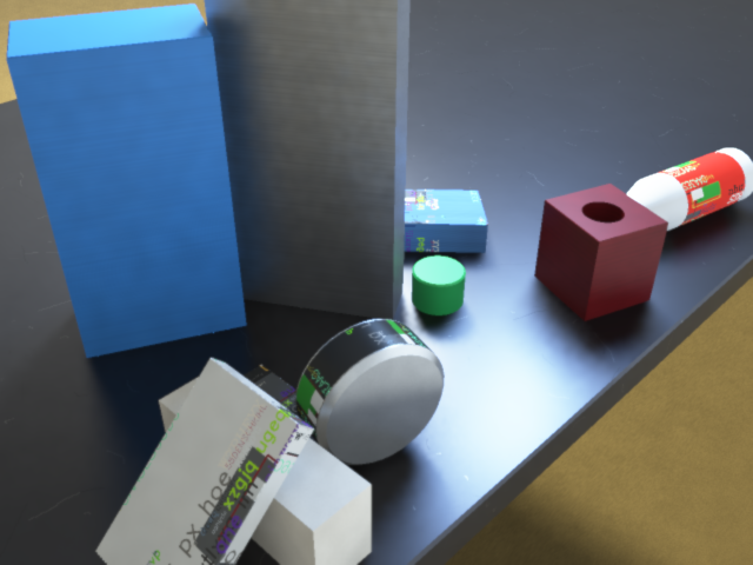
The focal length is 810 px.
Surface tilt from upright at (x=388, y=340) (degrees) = 80
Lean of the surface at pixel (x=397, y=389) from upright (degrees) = 0
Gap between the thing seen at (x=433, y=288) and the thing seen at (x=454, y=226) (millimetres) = 49
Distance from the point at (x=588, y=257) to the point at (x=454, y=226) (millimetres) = 126
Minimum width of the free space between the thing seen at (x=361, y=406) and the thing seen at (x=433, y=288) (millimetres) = 97
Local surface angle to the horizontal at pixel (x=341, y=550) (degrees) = 90
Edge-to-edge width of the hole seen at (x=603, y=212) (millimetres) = 31
